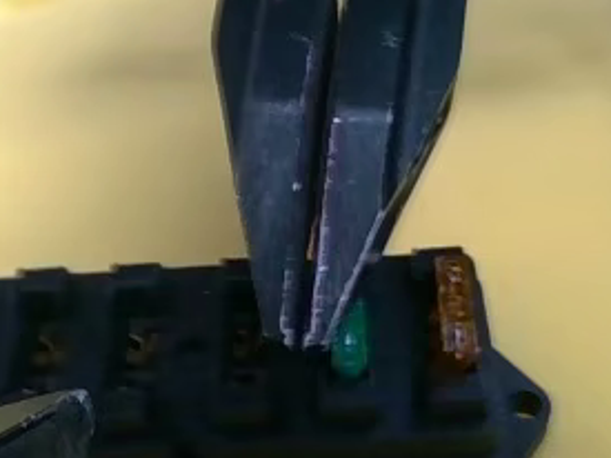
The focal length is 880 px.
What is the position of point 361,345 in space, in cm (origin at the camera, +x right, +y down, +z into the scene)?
(0.8, 1.7, 12.4)

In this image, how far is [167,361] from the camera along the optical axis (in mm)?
129

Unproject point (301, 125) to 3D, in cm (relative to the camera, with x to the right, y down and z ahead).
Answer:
(-0.1, -1.3, 11.5)

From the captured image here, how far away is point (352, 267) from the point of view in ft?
0.359

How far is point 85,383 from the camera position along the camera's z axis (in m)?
0.127

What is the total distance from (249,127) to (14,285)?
49 mm

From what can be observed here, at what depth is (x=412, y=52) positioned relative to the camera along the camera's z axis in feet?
0.385

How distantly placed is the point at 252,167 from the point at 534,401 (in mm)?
63

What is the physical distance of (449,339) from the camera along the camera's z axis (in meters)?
0.121

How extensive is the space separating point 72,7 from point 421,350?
0.174 meters

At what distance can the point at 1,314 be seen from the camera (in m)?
0.136

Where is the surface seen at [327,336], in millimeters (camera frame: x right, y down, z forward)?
(3, 14, 110)

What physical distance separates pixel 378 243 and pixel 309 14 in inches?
1.30

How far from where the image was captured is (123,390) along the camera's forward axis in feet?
0.410

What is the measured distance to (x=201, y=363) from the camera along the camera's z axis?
0.127 meters

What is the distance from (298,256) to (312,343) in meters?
0.011

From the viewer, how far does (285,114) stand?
0.116 metres
